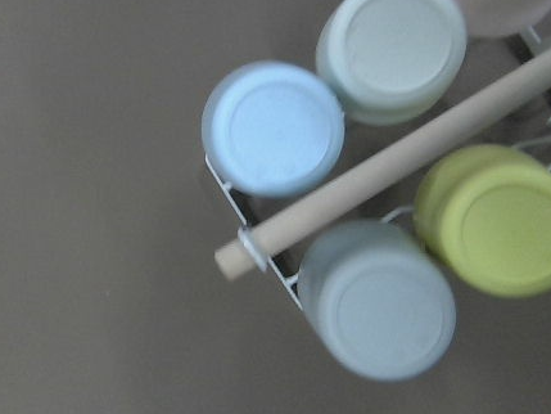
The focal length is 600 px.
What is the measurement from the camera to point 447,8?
0.906ft

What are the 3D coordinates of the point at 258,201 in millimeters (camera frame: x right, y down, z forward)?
(-12, -4, 419)

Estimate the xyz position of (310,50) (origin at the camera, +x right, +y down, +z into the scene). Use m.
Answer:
(0.024, -0.110, 0.423)

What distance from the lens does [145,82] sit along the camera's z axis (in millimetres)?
424

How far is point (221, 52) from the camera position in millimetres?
423

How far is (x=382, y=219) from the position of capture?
41.6 cm

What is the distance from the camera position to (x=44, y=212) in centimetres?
42.2

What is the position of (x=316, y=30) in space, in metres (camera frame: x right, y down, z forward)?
(0.029, -0.125, 0.423)

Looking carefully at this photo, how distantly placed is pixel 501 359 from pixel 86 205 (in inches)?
12.05

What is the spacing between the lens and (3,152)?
42.4 centimetres

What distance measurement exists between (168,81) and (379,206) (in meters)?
0.173

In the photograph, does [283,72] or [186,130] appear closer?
[283,72]

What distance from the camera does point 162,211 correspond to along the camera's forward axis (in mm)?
421

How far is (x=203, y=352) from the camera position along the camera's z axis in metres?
0.418

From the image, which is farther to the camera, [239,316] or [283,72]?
[239,316]

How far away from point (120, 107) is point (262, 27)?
0.383ft

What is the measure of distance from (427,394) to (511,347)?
0.065 meters

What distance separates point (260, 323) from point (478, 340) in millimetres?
148

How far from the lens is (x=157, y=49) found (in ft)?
1.392

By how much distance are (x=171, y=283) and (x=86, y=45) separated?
0.183 m

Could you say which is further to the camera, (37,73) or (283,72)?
(37,73)
